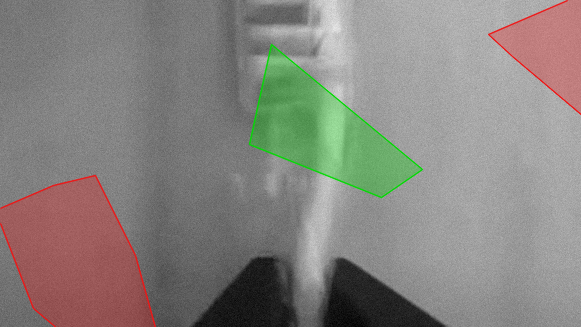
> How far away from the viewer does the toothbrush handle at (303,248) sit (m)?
0.117m.
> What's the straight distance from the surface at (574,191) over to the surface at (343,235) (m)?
0.050m.
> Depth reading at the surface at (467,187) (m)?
0.126m.
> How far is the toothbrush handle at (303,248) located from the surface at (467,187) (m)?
0.037m.
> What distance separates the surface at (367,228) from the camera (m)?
0.121m.
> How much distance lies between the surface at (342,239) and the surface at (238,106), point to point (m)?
0.034m.
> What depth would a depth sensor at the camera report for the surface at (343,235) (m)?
0.120m.
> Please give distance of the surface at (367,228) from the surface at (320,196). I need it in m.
0.012m.
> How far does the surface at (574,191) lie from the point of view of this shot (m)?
0.129m.
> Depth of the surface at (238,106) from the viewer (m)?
0.121m.
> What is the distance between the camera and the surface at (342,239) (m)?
0.120m.
